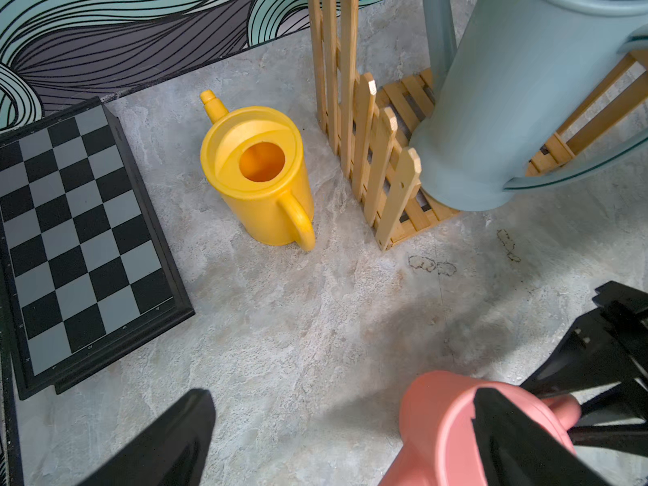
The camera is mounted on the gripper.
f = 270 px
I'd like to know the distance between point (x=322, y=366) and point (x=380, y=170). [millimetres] ~207 millimetres
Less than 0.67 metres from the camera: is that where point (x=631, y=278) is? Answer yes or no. Yes.
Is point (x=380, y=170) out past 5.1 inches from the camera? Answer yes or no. Yes.
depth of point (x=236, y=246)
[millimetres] It's roughly 356 millimetres from the lens.
